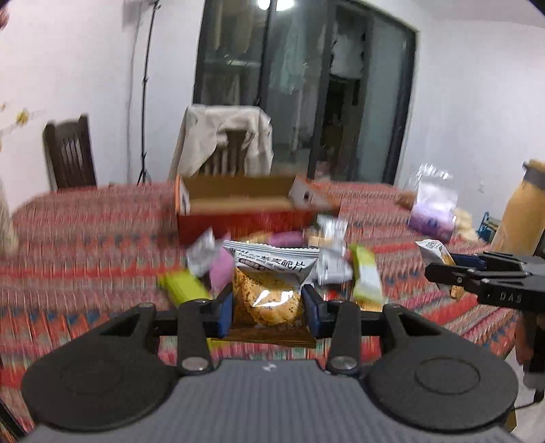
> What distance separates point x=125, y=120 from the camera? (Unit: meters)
around 1.441 meters
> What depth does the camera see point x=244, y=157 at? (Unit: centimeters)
around 142.5 centimeters
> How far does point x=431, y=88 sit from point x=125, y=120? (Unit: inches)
around 123.6 inches
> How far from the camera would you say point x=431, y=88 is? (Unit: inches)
around 87.7 inches
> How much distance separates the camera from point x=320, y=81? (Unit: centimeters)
around 205.3 centimeters
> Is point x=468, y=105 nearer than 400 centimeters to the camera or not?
yes
